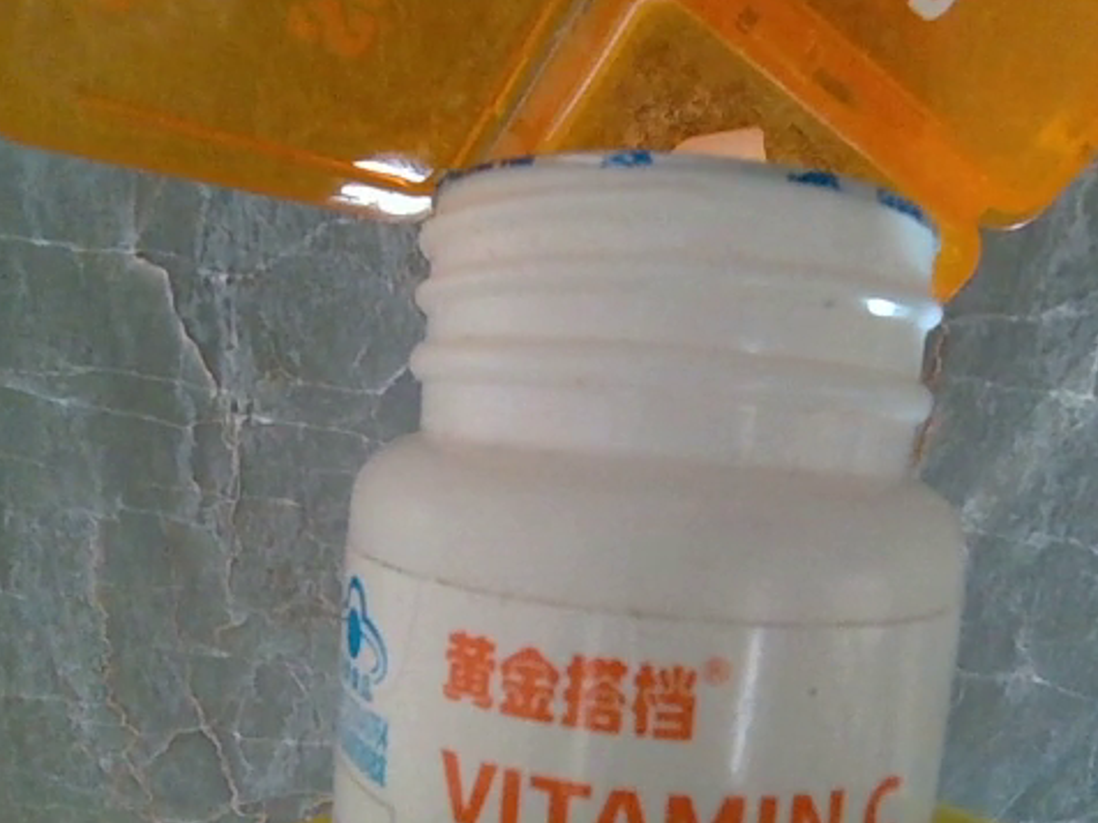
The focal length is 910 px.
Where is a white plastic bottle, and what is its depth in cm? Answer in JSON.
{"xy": [658, 568], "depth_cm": 5.1}
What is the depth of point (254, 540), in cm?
12.9
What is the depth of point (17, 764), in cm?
15.9
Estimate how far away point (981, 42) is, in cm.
6.8
